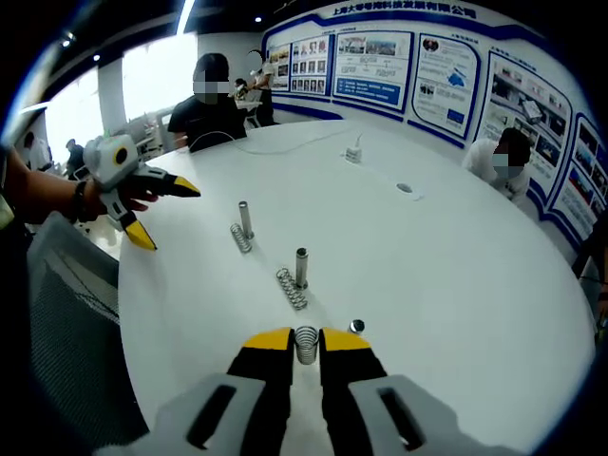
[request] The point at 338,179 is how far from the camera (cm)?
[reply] 43.2 centimeters.
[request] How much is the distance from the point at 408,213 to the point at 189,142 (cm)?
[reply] 69.7 centimeters.
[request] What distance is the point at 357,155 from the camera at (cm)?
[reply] 49.6 centimeters.
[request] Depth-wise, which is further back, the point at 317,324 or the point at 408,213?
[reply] The point at 408,213.
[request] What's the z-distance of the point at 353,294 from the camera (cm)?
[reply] 22.2 centimeters.
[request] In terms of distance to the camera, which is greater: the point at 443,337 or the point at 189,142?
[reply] The point at 189,142.
